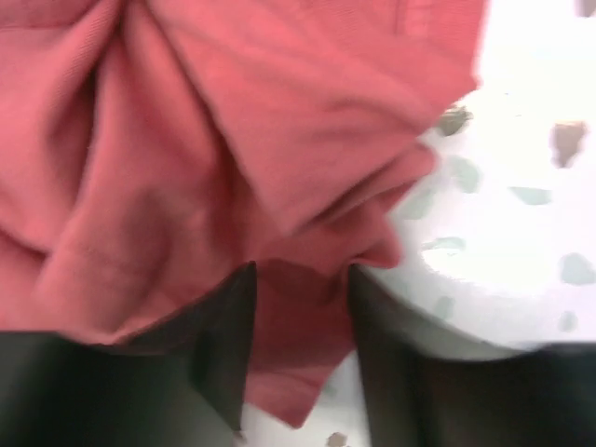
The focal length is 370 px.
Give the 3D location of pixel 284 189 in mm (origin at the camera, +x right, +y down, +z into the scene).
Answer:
(-7, -13, 118)

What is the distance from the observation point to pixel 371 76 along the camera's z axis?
0.11 m

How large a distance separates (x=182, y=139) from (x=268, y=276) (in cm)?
6.1

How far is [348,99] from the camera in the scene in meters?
0.11

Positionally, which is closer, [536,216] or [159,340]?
[159,340]

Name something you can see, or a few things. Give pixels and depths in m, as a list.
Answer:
- shirt (233, 141): 0.118 m

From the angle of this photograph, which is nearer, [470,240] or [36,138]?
[36,138]

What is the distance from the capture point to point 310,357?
0.497 feet

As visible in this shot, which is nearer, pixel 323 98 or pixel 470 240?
pixel 323 98

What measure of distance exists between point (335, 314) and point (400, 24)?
0.363 ft

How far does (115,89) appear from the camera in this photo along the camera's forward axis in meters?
0.12

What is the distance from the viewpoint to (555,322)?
142mm

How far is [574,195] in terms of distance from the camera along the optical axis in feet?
0.43

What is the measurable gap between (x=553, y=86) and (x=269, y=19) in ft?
0.32

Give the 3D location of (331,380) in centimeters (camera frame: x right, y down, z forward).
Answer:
(1.2, 6.9, 16.7)

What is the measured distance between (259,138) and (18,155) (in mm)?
78

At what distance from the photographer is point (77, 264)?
0.12 meters

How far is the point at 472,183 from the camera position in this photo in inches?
5.36
